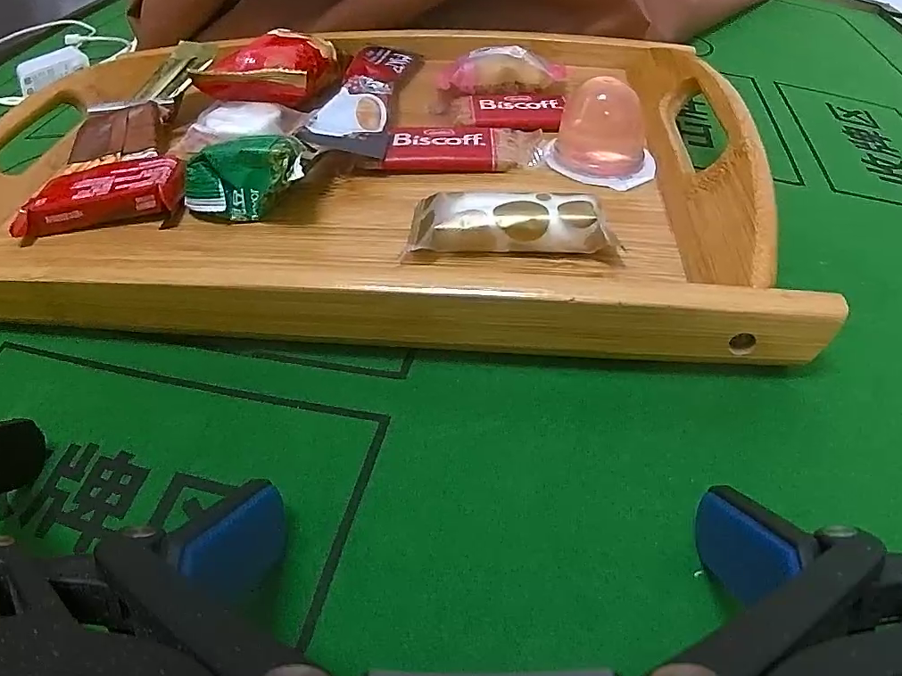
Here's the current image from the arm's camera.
Operator: Can you estimate how long the gold-spotted white packet is?
1) 6.4 centimeters
2) 3.2 centimeters
3) 1.6 centimeters
4) 12.6 centimeters
Robot: 1)
Operator: Guess how far the gold-spotted white packet is from the lens.
1) 34.1 centimeters
2) 21.2 centimeters
Robot: 2)
